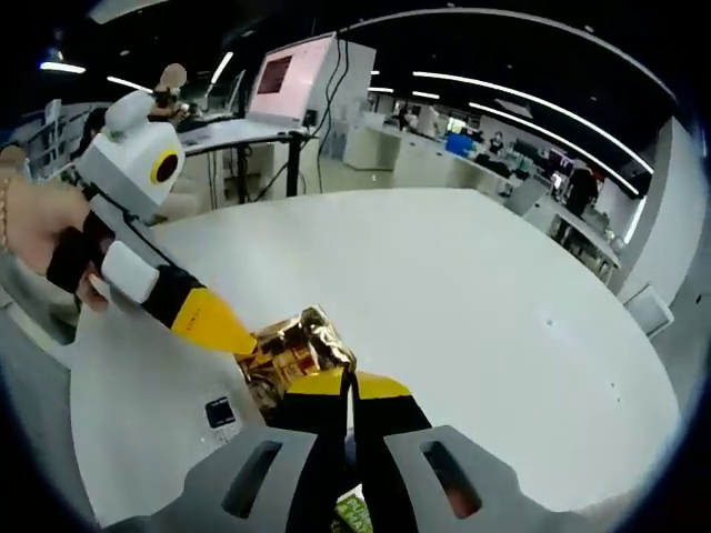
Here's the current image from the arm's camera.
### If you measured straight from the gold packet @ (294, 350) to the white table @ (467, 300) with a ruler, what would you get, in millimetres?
~246 mm

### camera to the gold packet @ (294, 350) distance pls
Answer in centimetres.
~12.7 cm

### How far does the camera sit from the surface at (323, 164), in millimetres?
~3445 mm

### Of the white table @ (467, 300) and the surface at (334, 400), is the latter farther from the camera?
no

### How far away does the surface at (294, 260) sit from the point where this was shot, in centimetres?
~29.7 cm

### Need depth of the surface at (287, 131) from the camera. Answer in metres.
~0.404 m

